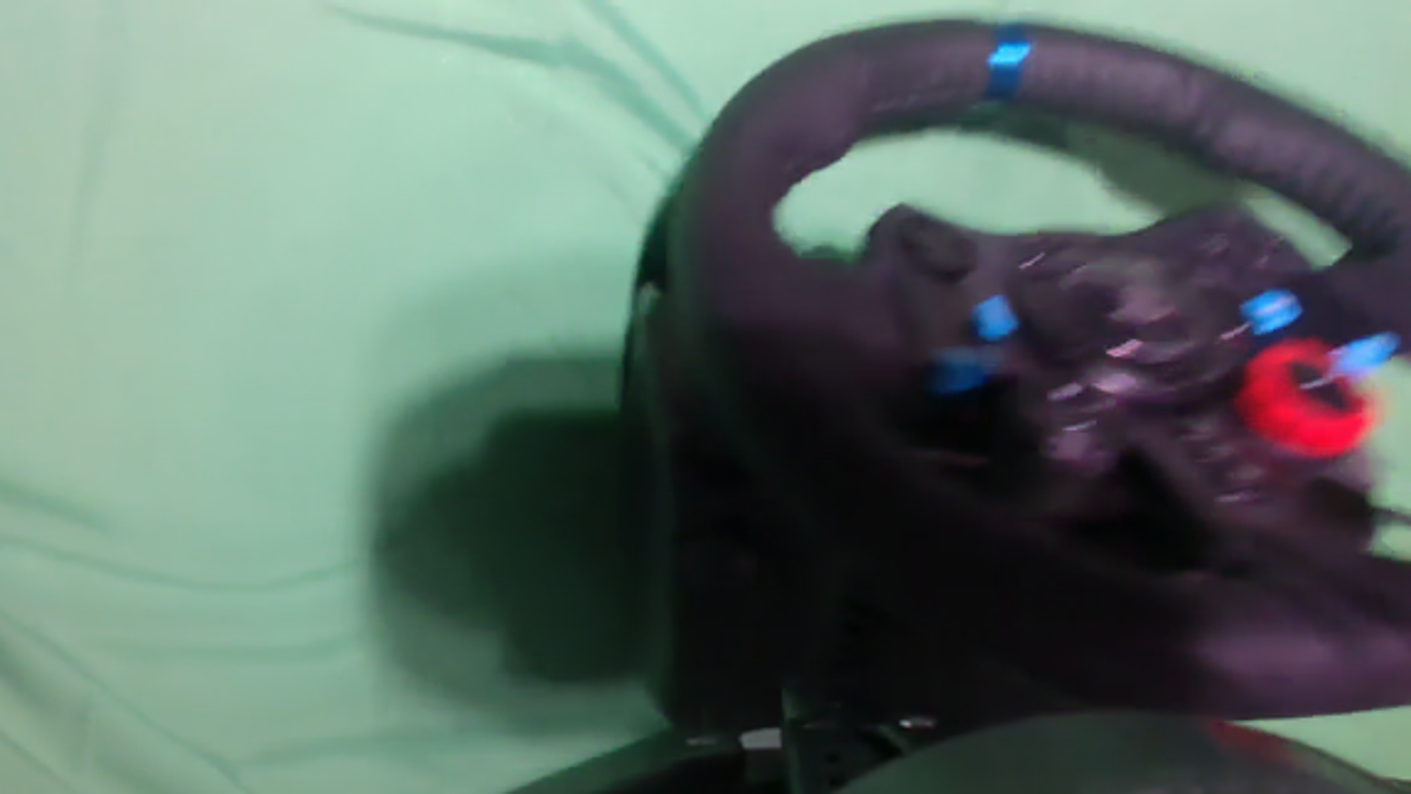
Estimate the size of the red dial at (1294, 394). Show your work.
True span ~ 3.5 cm
Endpoints: (1261, 355), (1346, 454)
Span in pixels = sqrt((1346 - 1261)**2 + (454 - 355)**2) = 130 px
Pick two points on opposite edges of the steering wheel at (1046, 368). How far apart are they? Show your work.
True span ~ 18.9 cm
Endpoints: (694, 368), (1350, 368)
Span in pixels = 1350 - 694 = 656 px
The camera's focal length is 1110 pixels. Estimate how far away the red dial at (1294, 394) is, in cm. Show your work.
Depth = focal length * true span / span in pixels = 1110 * 3.5 / 130 = 29.9 cm
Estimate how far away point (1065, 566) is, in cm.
24.4
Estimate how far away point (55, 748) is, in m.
0.492
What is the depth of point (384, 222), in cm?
45.4
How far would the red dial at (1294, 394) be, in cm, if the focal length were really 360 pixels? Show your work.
Depth = focal length * true span / span in pixels = 360 * 3.5 / 130 = 9.7 cm
